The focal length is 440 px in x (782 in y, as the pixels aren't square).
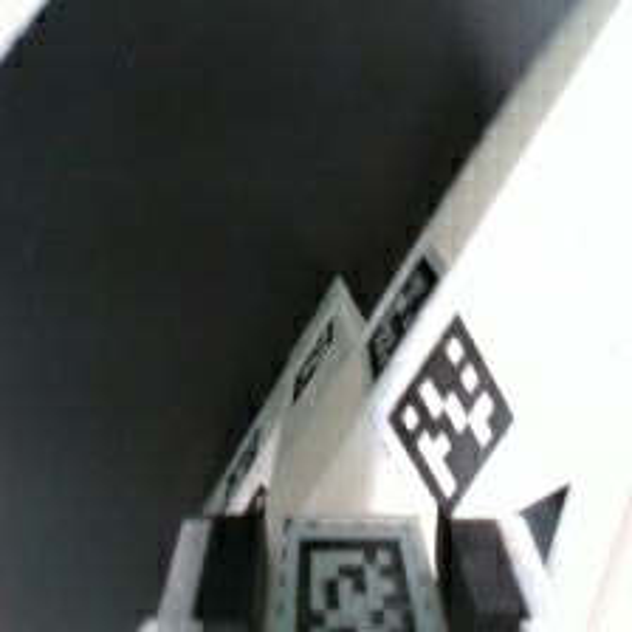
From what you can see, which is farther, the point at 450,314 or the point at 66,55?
the point at 66,55

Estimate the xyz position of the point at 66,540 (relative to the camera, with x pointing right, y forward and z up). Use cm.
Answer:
(-12.2, 21.5, -6.2)

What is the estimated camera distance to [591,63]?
0.288ft

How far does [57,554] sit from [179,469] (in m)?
0.07

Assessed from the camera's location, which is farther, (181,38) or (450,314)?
(181,38)

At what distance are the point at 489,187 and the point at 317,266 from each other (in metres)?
0.10

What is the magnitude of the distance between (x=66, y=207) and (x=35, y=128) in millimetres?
22

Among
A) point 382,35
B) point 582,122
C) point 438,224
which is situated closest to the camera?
point 582,122

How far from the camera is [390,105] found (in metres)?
0.19

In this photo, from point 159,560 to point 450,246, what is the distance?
0.17 metres

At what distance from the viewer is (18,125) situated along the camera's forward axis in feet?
0.63

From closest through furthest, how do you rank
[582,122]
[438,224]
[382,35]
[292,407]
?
[582,122] < [438,224] < [292,407] < [382,35]

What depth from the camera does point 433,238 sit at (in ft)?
0.37

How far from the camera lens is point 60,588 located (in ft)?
0.72

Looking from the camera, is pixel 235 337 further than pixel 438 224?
Yes

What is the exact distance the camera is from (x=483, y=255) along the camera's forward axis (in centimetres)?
9.1

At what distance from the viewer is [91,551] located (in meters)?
0.22

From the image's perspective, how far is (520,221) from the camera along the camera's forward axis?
0.298 feet

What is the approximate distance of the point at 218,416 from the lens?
0.674 ft

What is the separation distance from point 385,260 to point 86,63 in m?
0.14

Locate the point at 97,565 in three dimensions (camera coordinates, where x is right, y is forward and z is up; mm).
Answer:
(-108, 217, -69)

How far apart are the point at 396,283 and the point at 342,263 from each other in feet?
0.25

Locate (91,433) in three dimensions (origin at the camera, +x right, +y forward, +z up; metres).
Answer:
(-0.106, 0.208, -0.032)
